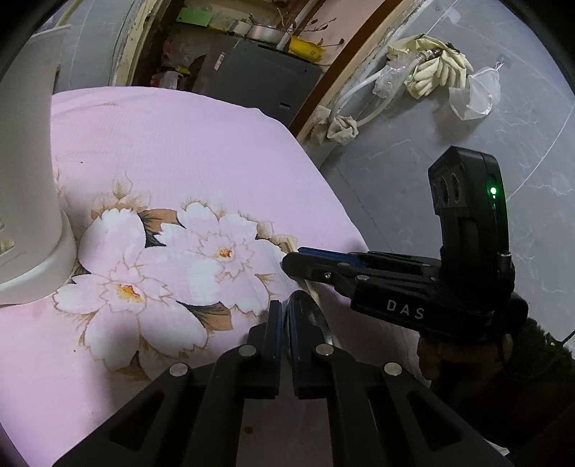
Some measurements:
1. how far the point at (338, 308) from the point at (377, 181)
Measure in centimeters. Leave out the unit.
65.8
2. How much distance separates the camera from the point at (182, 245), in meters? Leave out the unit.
0.134
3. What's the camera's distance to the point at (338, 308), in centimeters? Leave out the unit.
17.2
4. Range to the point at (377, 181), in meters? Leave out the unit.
0.695
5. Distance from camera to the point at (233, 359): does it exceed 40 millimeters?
yes
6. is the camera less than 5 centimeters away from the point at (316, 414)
no
